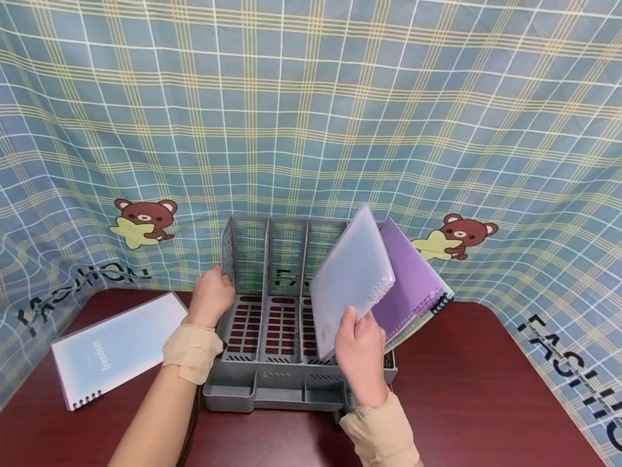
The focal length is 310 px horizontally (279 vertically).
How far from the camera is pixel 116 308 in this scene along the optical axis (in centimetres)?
79.0

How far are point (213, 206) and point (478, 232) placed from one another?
0.53 metres

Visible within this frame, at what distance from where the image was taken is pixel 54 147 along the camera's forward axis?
47.4 cm

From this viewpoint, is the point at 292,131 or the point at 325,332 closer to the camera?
the point at 292,131

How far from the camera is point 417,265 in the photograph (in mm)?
510

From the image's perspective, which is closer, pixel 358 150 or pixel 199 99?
pixel 199 99

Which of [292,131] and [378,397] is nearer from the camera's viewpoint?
[378,397]

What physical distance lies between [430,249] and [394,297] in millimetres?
179

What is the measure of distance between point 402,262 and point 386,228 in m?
0.10

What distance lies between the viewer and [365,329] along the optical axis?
1.431 feet

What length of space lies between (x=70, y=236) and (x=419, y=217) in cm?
69.2

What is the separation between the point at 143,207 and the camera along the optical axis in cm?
54.7

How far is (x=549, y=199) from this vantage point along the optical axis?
0.58m

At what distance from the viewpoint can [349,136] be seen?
0.49 m

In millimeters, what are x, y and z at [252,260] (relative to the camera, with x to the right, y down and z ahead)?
(-139, 72, 716)

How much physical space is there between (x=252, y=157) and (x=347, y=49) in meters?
0.22

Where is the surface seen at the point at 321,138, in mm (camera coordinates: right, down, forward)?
(16, -168, 489)

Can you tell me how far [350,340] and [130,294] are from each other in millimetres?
641

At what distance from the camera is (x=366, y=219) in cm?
50.5

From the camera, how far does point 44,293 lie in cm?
56.8

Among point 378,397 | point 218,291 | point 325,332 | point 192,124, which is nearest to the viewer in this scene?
point 378,397

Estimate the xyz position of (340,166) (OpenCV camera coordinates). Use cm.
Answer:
(5.1, -12.9, 53.4)

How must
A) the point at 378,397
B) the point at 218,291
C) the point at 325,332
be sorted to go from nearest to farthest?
the point at 378,397
the point at 218,291
the point at 325,332
